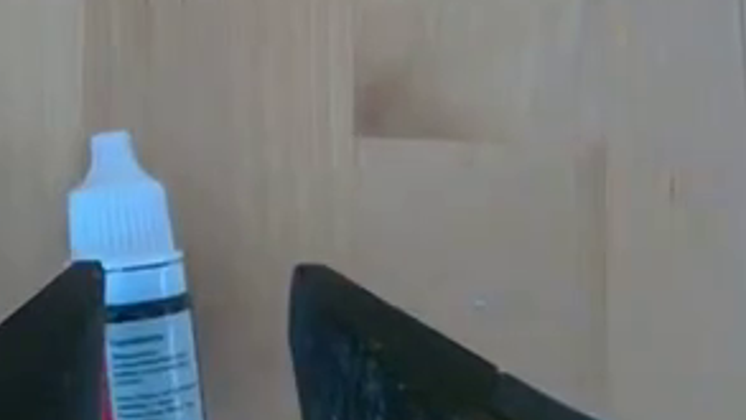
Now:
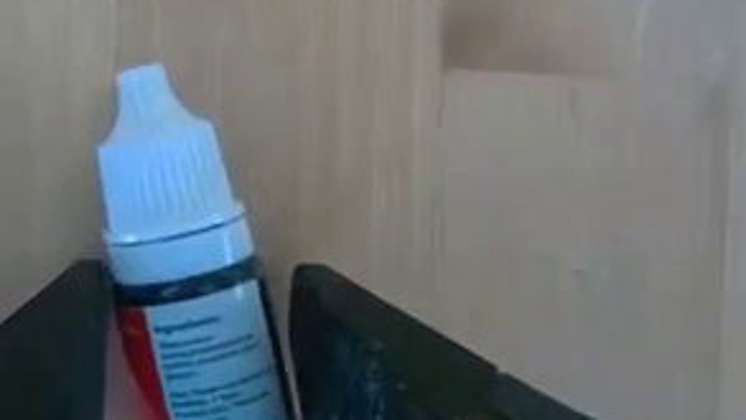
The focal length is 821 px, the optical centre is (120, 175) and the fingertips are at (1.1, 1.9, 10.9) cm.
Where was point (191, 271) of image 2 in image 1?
[139, 298]
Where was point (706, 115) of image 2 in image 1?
[588, 171]
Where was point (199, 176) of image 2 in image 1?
[148, 223]
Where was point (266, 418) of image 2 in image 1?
out of view
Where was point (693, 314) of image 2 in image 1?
[581, 337]
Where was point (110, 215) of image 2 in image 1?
[74, 248]
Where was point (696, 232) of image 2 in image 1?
[581, 269]
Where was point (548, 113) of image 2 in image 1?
[447, 171]
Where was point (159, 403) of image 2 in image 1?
[107, 406]
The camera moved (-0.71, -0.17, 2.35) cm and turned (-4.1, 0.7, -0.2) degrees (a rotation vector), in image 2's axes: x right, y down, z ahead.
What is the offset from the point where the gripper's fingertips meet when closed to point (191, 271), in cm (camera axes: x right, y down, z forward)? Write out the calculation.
Same point in image 1: (139, 298)
Lens distortion: small
Without the rotation = (139, 298) rotated by (4.1, -0.7, 0.2) degrees = (129, 238)
Parallax in x = 129 - 191 = -62 px
Pixels from centre = 129 - 120 = 9 px
Depth = (focal length · move right - pixels from centre · move ahead) / parallax = (821 · (-0.71) - 9 · 2.35) / (-62) = (-582.91 - 21.15) / (-62) = -604.06 / (-62) = 9.7 cm
Right of the camera = (x - centre x) · depth / focal length = (191 - 120) · 9.7 / 821 = 0.8 cm
Down from the camera = (y - centre y) · depth / focal length = (271 - 175) · 9.7 / 821 = 1.1 cm
Offset = (right, down, depth) - fingertips = (0.8, 1.1, 9.7) - (1.1, 1.9, 10.9) = (-0.3, -0.8, -1.2) cm
Between the fingers? maybe
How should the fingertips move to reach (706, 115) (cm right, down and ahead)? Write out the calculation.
Same point in image 1: (588, 171)
Lens distortion: small
Without the rotation = (588, 171) rotated by (4.1, -0.7, 0.2) degrees = (576, 114)
Parallax in x = 576 - 706 = -130 px
Pixels from centre = 576 - 120 = 456 px
Depth = (focal length · move right - pixels from centre · move ahead) / parallax = (821 · (-0.71) - 456 · 2.35) / (-130) = (-582.91 - 1071.6) / (-130) = -1654.51 / (-130) = 12.7 cm
Right of the camera = (x - centre x) · depth / focal length = (706 - 120) · 12.7 / 821 = 9.1 cm
Down from the camera = (y - centre y) · depth / focal length = (115 - 175) · 12.7 / 821 = -0.9 cm
Offset = (right, down, depth) - fingertips = (9.1, -0.9, 12.7) - (1.1, 1.9, 10.9) = (8.0, -2.8, 1.8) cm
Between the fingers? no
